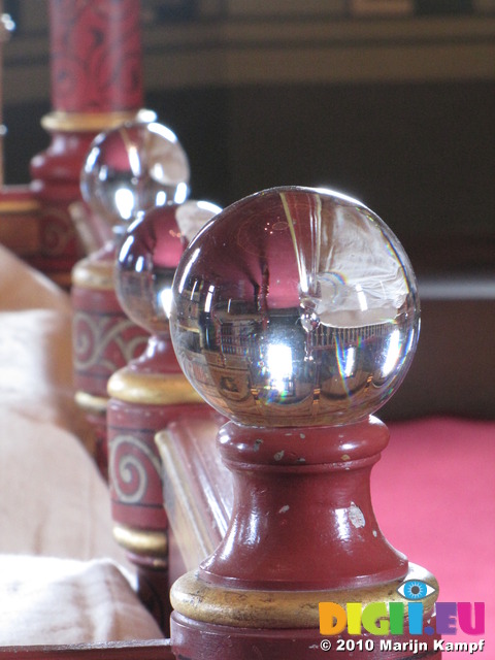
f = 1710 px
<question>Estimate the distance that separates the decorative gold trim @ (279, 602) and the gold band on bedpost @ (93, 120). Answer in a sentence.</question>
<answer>Going straight from the decorative gold trim @ (279, 602) to the gold band on bedpost @ (93, 120) covers 1877 mm.</answer>
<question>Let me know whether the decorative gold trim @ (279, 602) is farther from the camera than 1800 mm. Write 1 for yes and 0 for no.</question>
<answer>0</answer>
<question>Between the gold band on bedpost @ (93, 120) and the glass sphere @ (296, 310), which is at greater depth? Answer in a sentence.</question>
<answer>Out of the gold band on bedpost @ (93, 120) and the glass sphere @ (296, 310), the one further from the camera is the gold band on bedpost.</answer>
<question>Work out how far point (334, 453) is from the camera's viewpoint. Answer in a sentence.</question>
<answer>Along the camera's viewing axis, point (334, 453) is 731 mm out.</answer>
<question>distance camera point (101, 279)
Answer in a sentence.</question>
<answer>Relative to the camera, point (101, 279) sits at a depth of 1467 mm.</answer>
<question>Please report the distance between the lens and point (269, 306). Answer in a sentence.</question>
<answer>The estimated depth of point (269, 306) from the camera is 721 mm.</answer>
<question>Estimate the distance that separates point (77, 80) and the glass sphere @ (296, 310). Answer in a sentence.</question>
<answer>The glass sphere @ (296, 310) lies at a distance from point (77, 80) of about 1852 mm.</answer>
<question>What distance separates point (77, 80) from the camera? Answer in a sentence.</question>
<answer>Point (77, 80) has a depth from the camera of 2519 mm.</answer>
